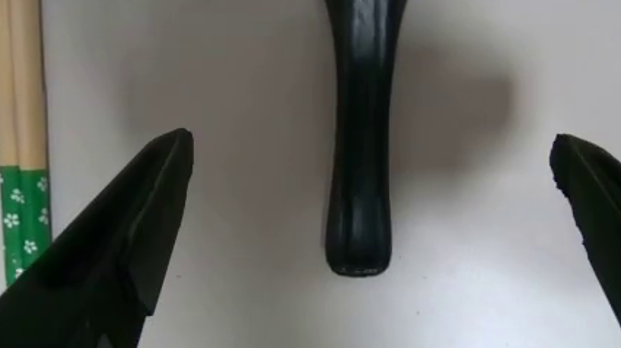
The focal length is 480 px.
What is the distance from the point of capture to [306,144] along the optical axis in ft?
0.49

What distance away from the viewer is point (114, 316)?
83 mm

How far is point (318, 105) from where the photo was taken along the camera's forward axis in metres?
0.14

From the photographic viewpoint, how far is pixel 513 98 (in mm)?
139

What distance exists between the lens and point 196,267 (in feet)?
0.53

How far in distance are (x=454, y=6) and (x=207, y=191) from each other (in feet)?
0.31

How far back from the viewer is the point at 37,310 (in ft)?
0.24

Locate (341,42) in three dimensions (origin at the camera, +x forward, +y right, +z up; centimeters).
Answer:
(12.4, 0.8, 3.5)

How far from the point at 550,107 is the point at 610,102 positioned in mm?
18

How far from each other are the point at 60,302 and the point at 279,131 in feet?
0.28

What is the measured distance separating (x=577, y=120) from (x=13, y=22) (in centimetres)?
16.7

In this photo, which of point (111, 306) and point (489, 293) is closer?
point (111, 306)

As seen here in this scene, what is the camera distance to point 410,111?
14.2 centimetres

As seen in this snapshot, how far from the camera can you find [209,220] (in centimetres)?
15.7

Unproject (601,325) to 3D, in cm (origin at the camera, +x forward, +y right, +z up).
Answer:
(15.7, 9.9, -5.2)

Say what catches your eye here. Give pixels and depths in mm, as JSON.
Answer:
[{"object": "black spoon", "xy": [365, 86], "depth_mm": 124}]

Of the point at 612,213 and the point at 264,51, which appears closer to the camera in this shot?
the point at 612,213
